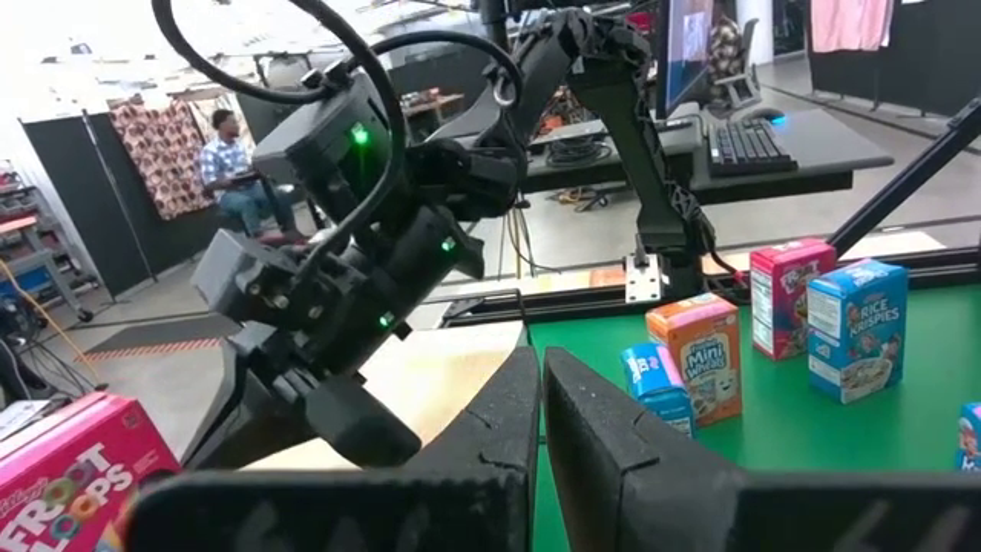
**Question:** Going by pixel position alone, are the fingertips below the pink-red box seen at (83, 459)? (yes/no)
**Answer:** no

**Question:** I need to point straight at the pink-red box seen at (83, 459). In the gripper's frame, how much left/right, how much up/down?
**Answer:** 7.8 inches to the left; 3.9 inches down

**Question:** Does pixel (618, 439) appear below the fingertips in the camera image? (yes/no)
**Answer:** yes

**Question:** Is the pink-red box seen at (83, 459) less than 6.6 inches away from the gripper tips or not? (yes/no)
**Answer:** no

